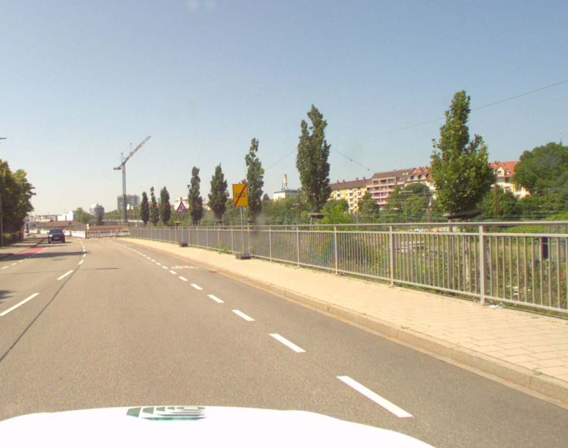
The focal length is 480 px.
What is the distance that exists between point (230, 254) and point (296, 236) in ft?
23.0

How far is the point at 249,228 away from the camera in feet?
65.2

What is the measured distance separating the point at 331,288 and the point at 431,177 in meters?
3.26

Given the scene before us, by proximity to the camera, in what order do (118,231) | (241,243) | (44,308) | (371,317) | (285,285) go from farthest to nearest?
(118,231) → (241,243) → (285,285) → (44,308) → (371,317)

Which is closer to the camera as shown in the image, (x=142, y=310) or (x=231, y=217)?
(x=142, y=310)

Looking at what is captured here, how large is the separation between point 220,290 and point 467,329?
574cm

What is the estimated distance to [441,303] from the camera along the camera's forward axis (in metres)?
8.71

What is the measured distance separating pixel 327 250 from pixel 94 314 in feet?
24.2

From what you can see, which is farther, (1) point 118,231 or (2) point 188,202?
(1) point 118,231

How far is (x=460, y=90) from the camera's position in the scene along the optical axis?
36.9 ft

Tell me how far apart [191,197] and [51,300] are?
28.4 metres

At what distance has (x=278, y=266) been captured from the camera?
15830mm

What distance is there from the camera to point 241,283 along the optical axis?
12.6m

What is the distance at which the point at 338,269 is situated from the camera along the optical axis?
524 inches

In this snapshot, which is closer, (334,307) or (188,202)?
(334,307)

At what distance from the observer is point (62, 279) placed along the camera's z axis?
13.2 m

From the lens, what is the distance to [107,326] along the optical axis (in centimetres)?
687

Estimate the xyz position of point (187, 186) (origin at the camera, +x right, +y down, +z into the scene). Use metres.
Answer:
(-7.58, -2.91, 37.29)

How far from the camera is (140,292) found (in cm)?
1080

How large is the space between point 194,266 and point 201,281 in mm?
4787

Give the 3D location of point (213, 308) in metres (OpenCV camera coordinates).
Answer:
(-1.30, 1.52, 8.77)

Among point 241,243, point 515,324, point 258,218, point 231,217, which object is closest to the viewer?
point 515,324

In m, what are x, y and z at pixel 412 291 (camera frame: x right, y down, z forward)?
(2.28, 1.28, 10.15)
